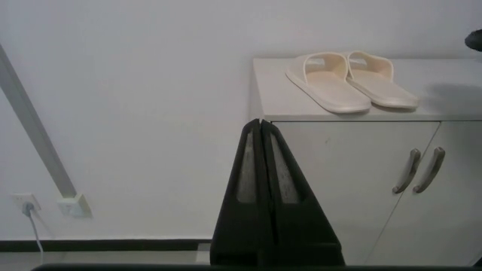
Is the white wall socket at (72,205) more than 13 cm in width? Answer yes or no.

No.

